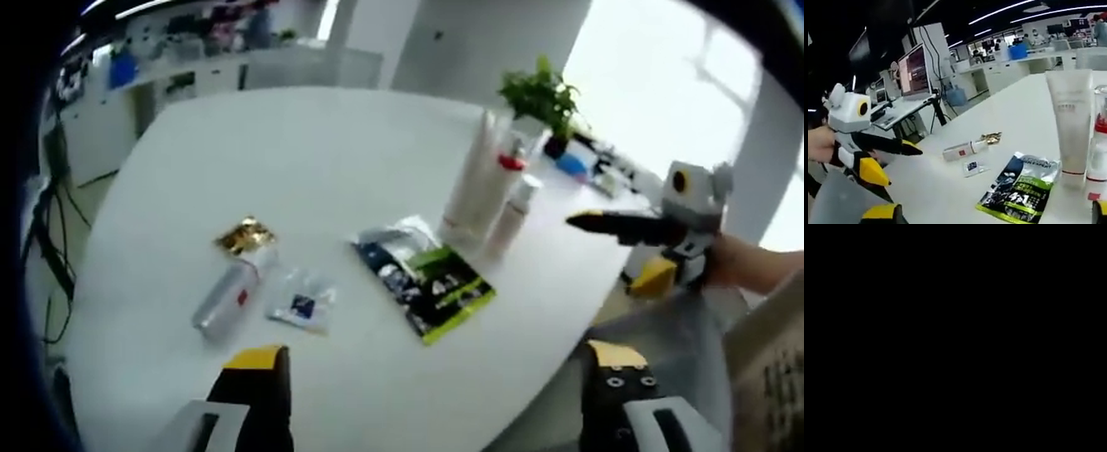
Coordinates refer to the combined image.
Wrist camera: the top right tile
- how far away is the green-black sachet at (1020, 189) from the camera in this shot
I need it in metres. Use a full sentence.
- From the lens, the green-black sachet at (1020, 189) is about 0.244 meters away.
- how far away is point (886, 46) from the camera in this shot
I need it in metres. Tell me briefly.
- From the lens, point (886, 46) is about 0.721 meters away.
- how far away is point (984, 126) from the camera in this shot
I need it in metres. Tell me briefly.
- From the lens, point (984, 126) is about 0.566 meters away.
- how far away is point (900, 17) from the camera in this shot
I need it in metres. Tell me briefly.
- From the lens, point (900, 17) is about 0.529 meters away.
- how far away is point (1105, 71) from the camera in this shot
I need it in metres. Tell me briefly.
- From the lens, point (1105, 71) is about 0.686 meters away.
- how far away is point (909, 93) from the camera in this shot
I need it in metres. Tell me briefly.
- From the lens, point (909, 93) is about 0.879 meters away.
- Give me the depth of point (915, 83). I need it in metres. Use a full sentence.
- From the look of it, point (915, 83) is 0.793 meters from the camera.
